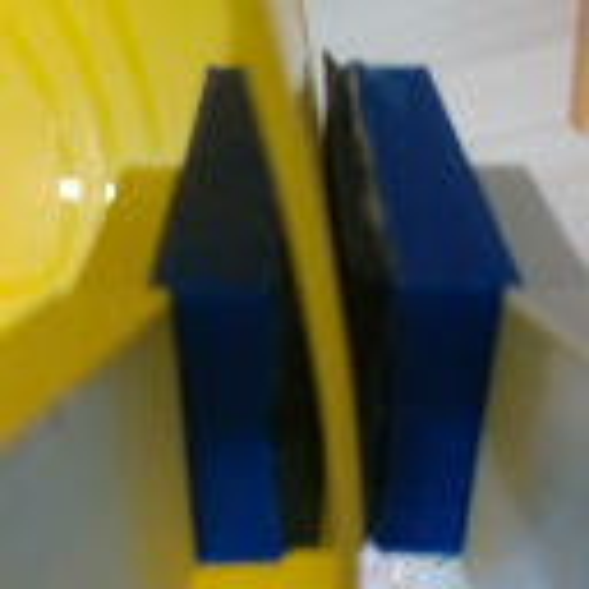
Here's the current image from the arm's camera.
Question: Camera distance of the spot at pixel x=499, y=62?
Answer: 13.4 inches

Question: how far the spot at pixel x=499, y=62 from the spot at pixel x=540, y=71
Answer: 1.0 inches

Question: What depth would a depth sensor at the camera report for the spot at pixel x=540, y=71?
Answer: 13.6 inches

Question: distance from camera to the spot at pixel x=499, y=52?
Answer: 13.3 inches

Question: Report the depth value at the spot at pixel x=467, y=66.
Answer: 13.4 inches

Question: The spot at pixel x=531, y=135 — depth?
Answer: 14.1 inches

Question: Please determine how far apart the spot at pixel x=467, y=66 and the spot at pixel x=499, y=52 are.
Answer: 0.8 inches

